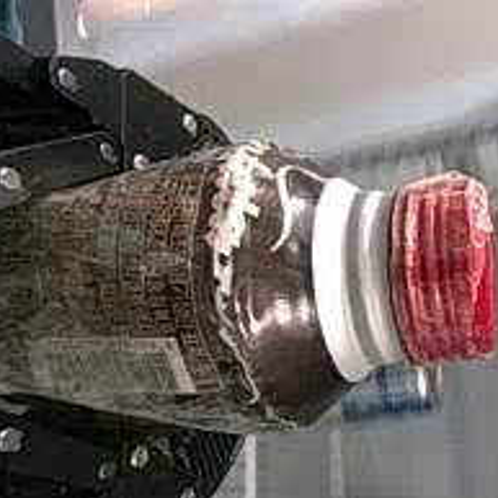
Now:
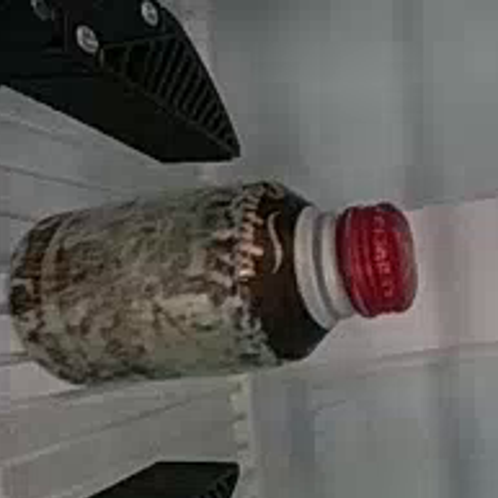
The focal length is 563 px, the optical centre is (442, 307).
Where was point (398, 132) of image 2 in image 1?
[451, 466]
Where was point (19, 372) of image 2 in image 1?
out of view
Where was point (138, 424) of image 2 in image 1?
out of view
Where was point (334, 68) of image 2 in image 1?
[412, 424]
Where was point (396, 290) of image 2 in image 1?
out of view
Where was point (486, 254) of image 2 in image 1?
out of view
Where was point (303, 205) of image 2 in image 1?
out of view
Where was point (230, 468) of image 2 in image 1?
on the gripper
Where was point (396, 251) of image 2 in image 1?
out of view
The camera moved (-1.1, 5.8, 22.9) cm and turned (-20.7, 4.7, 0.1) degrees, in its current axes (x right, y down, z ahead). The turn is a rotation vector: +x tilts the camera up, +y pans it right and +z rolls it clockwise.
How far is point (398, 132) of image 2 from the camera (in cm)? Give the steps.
Match in image 1: (451, 466)
Lens distortion: small
With the camera's turn undone = (451, 466) rotated by (20.7, -4.7, -0.1) degrees = (405, 258)
Disparity in y = 258 − 132 = 126 px
Pixels from centre = 258 − 307 = -49 px
Depth = (focal length × move down − pixels from centre × move ahead) / disparity = (563 × 5.8 − (-49) × 22.9) / 126 = (3265.4 − (-1122.1)) / 126 = 4387.5 / 126 = 34.8 cm
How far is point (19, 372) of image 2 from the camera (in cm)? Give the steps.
Match in image 1: out of view, so can't triangulate
Estimated depth ≈ 18.6 cm
